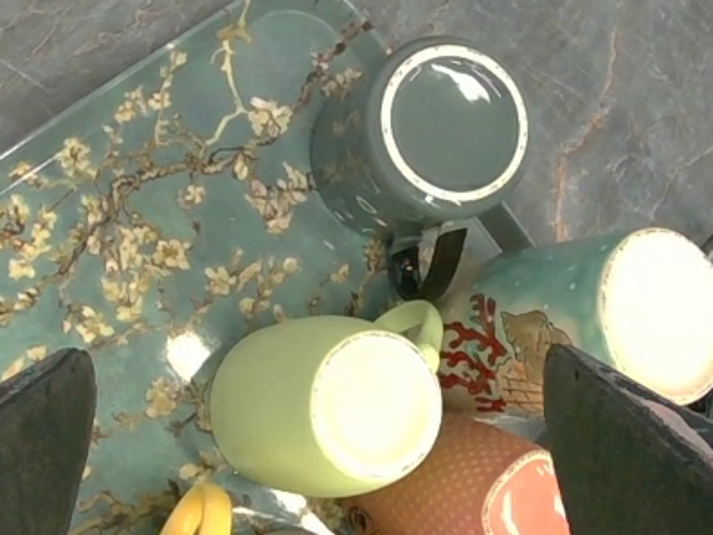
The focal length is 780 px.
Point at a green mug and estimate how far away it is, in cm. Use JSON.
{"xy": [326, 389], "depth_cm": 29.2}
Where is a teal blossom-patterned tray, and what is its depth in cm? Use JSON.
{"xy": [135, 238], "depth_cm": 37.7}
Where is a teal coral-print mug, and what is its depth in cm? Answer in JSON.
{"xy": [618, 296], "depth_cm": 31.0}
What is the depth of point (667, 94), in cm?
54.5
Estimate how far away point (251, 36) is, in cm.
42.0
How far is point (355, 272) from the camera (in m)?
0.420
